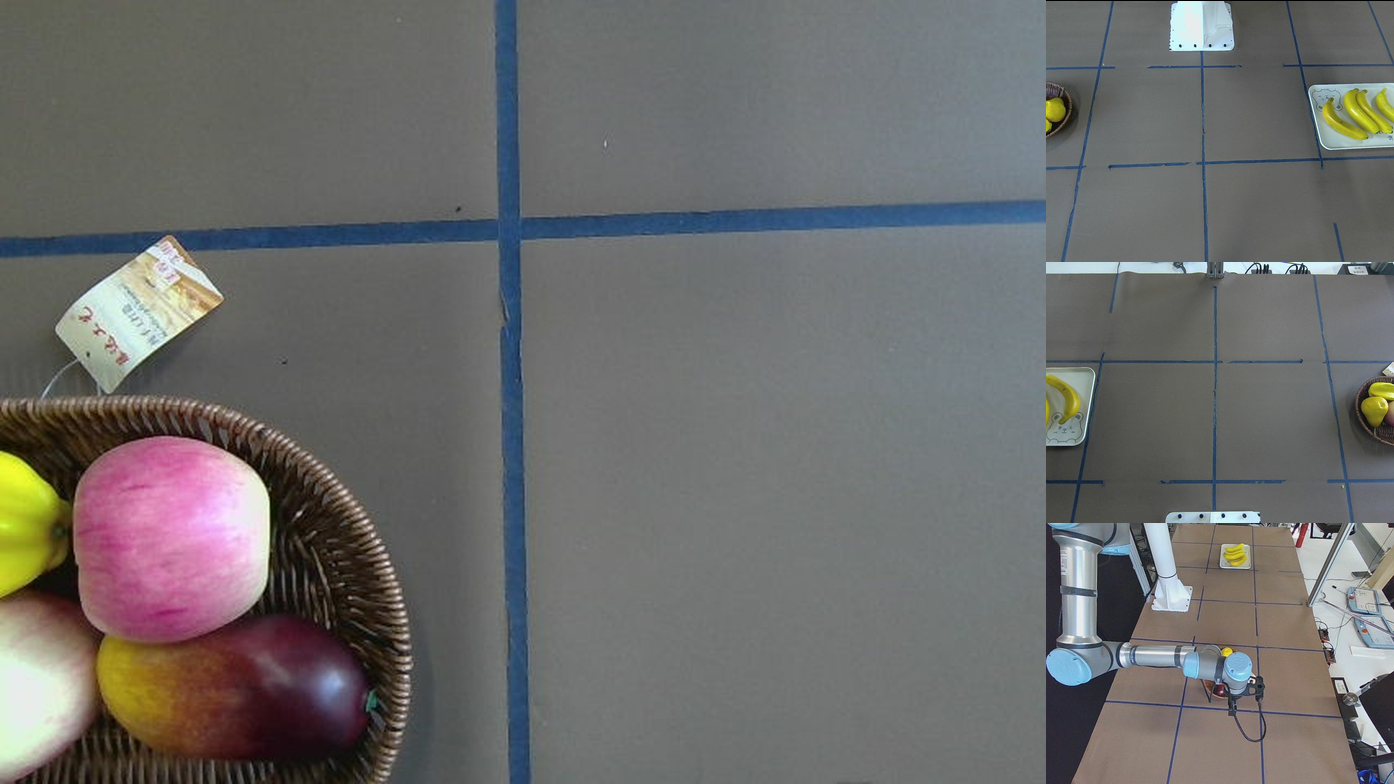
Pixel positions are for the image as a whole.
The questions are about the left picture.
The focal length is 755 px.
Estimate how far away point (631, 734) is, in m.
0.36
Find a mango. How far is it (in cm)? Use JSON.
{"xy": [229, 685], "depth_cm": 30.3}
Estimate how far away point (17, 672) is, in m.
0.30
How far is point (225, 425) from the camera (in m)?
0.32
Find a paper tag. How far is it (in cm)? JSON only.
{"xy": [139, 313], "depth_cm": 35.7}
